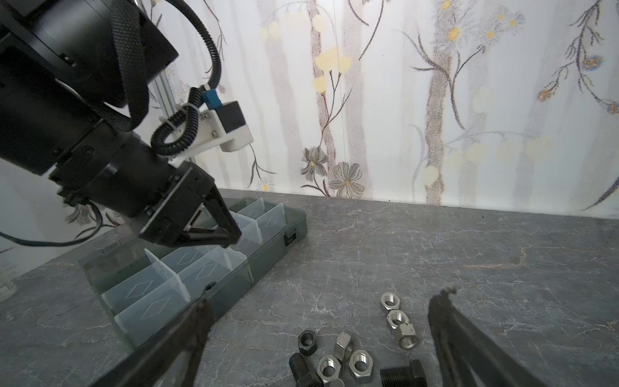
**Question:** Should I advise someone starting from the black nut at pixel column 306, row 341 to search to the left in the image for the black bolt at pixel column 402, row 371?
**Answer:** no

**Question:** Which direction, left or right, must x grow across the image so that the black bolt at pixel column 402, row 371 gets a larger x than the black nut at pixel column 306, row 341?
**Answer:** right

